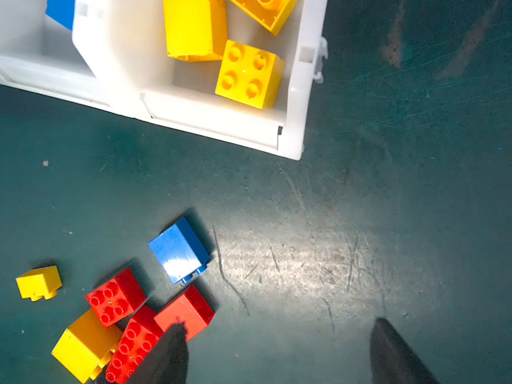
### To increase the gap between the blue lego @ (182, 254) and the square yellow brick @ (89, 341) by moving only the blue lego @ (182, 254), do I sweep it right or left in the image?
right

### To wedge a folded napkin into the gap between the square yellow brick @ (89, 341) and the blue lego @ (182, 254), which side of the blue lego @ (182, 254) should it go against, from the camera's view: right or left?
left

